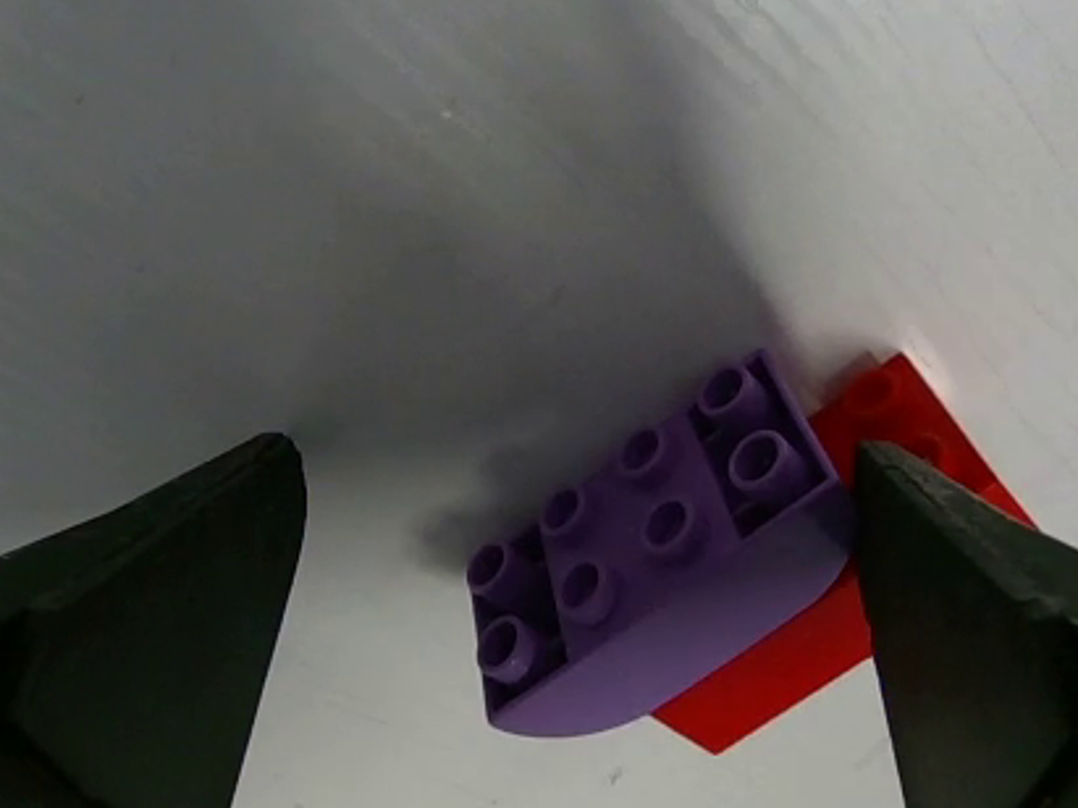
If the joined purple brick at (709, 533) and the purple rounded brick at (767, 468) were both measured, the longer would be the joined purple brick.
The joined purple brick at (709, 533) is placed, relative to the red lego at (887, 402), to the left in this shot.
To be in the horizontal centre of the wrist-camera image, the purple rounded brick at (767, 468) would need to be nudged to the left.
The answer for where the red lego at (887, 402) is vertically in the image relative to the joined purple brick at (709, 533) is up.
